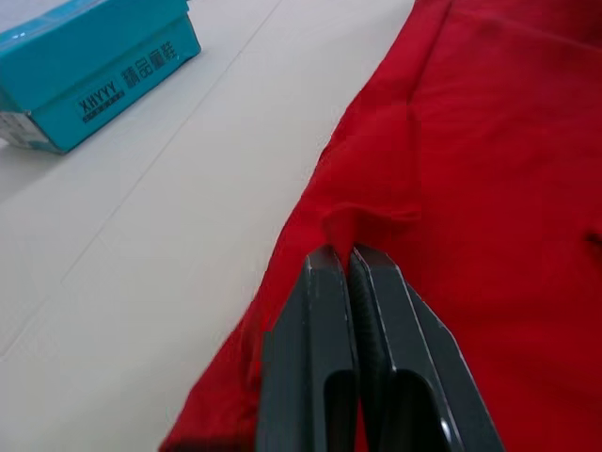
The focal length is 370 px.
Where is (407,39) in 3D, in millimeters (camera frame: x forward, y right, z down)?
(280, 82, -141)

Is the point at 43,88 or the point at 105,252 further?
the point at 43,88

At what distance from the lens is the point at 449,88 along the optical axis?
0.745 ft

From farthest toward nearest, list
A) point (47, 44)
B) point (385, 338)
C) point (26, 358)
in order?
point (47, 44) > point (26, 358) > point (385, 338)

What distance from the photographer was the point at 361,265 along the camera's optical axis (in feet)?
0.25

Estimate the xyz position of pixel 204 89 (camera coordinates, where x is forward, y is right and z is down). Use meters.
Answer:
(0.370, -0.096, -0.135)

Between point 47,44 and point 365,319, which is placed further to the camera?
point 47,44

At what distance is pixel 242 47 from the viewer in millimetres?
433

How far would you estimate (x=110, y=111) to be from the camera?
36.7cm

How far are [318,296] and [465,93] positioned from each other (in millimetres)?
201

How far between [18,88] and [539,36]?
395mm

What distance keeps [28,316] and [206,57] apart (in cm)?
35.0

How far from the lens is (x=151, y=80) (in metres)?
0.40

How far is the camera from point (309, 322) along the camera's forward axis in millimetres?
62

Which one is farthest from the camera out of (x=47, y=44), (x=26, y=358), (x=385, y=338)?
(x=47, y=44)

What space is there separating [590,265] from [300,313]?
4.58 inches

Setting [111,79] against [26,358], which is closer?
[26,358]

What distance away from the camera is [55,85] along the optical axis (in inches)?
12.53

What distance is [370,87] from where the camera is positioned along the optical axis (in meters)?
0.23

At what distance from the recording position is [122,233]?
23.1 centimetres

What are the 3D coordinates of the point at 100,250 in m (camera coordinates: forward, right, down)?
(0.224, -0.122, 0.016)

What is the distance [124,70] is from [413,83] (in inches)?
11.25

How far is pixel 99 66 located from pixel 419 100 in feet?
0.96
